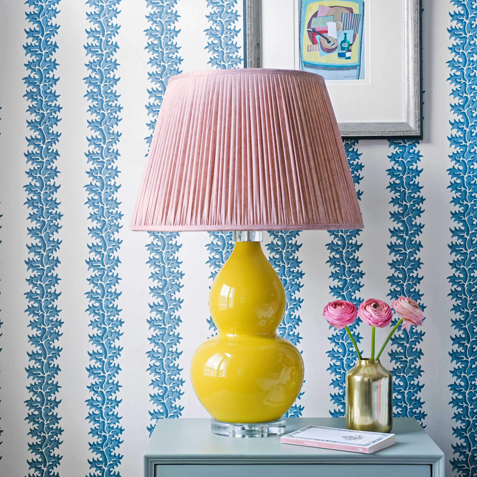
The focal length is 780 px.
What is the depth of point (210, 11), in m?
1.788
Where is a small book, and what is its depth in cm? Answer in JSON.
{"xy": [339, 438], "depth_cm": 149.7}
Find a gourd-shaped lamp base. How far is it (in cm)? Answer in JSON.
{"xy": [246, 344], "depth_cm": 150.8}
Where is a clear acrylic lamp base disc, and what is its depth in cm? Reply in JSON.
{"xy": [248, 428], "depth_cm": 152.2}
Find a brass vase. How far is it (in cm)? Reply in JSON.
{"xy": [368, 396], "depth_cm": 155.3}
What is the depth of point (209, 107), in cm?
137.9
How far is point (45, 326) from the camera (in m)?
1.792
